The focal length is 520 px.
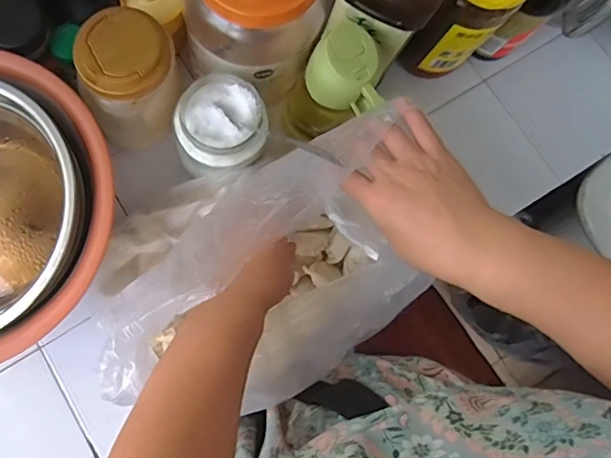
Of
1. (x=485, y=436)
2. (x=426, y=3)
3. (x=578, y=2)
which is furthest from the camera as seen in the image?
(x=578, y=2)

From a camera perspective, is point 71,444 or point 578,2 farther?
point 578,2

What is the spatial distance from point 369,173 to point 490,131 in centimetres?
31.8

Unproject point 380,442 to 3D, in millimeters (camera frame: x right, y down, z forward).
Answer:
(41, 124, 326)

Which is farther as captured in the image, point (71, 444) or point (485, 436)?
point (71, 444)

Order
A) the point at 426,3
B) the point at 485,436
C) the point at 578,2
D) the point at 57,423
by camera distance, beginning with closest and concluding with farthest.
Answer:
the point at 485,436
the point at 426,3
the point at 57,423
the point at 578,2

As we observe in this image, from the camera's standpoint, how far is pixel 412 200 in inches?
15.44

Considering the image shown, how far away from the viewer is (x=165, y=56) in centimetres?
45.5

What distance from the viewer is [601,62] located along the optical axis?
696 mm

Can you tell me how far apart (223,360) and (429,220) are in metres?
0.175

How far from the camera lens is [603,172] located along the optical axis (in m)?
0.701

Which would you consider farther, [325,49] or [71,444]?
[71,444]

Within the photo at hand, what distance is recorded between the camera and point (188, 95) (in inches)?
18.74

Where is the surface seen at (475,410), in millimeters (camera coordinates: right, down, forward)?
(97, 106, 337)

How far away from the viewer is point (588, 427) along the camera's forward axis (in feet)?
0.957

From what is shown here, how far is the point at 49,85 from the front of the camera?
440mm

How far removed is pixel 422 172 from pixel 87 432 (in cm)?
42.5

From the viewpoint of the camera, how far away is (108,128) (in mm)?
553

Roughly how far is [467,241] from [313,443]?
16.8 centimetres

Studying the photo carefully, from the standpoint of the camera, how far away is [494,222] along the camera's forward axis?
37.3 centimetres

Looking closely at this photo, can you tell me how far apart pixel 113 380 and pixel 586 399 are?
288 millimetres

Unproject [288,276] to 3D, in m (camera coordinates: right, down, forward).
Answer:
(-0.017, 0.040, 0.452)

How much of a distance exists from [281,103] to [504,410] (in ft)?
1.331
